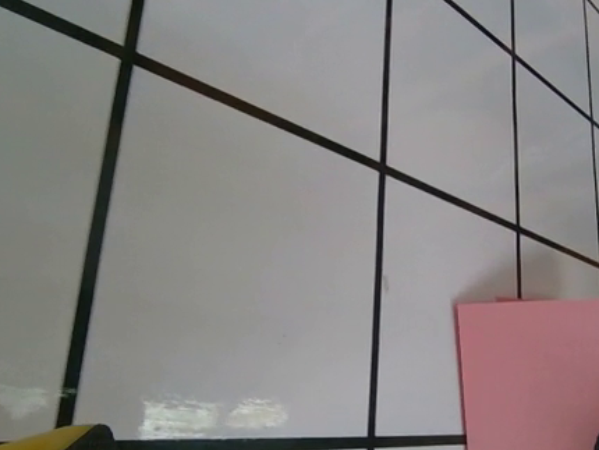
> Tell me how far into the scene the surface at (539,181) sits, measured from the camera. (in cm)
29.3
> Tell me how far into the scene the surface at (440,289) sits, measured from the camera. (in cm)
22.1
> Tell me how far into the scene the surface at (378,262) sits, measured from the camera. (in cm)
20.1
> Tell me how far into the scene the surface at (518,436) sits, measured from the camera. (in cm)
21.1
> Tell me how far into the scene the surface at (213,346) sits, measured from the camera. (in cm)
15.3
> Tell me how far into the scene the surface at (429,227) sits, measured from the camera. (in cm)
22.4
> Measure how far the surface at (539,181) and the surface at (213,346) are from each other. (in cm)
21.7
